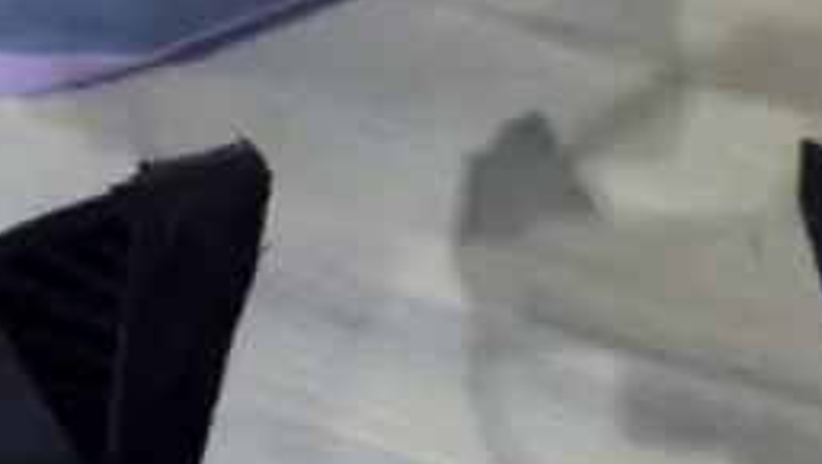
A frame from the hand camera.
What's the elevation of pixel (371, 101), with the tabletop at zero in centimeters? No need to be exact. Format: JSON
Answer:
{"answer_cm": 0}
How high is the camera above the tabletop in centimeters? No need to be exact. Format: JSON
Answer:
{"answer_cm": 38}
